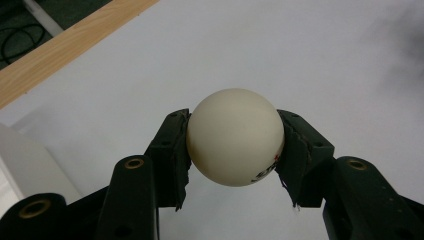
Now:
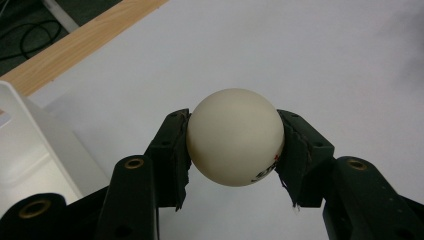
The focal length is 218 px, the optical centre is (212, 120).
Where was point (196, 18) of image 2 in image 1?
[179, 25]
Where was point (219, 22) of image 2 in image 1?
[202, 29]
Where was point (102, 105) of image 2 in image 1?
[79, 119]
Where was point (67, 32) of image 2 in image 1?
[51, 36]
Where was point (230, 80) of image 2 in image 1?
[213, 90]
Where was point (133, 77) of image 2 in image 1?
[112, 88]
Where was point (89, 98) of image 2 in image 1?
[65, 111]
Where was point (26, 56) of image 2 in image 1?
[8, 61]
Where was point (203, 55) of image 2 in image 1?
[186, 64]
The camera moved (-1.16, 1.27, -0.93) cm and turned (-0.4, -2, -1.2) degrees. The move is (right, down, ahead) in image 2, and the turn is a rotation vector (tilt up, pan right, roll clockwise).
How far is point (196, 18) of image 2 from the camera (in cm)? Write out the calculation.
Same point in image 1: (179, 25)
Lens distortion: small
Without the rotation = (179, 25) rotated by (0.4, 2, 1.2) degrees = (189, 23)
Disparity in x = 189 - 196 = -7 px, too small to triangulate
Estimated depth: about 34.6 cm
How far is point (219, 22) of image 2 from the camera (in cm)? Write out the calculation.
Same point in image 1: (202, 29)
Lens distortion: small
Without the rotation = (202, 29) rotated by (0.4, 2, 1.2) degrees = (212, 27)
Disparity in x = 212 - 219 = -7 px, too small to triangulate
Estimated depth: about 33.9 cm
